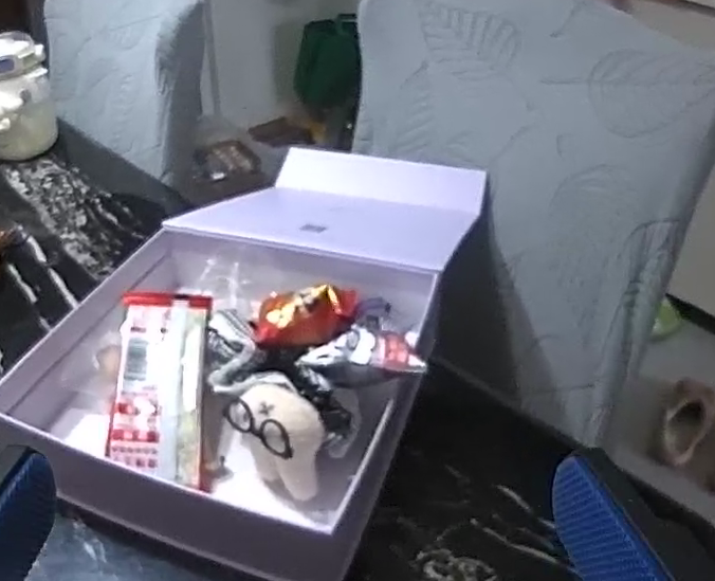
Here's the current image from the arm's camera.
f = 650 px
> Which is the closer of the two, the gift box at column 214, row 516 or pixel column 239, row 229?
Looks like the gift box at column 214, row 516.
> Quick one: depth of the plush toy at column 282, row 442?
That's 322 mm.
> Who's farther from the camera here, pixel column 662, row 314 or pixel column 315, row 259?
Pixel column 662, row 314 lies farther out.
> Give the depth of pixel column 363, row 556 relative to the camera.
328 mm or so.
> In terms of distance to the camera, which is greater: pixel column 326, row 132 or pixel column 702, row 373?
Pixel column 326, row 132.
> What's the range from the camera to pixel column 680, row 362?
Looks like 1526 mm.
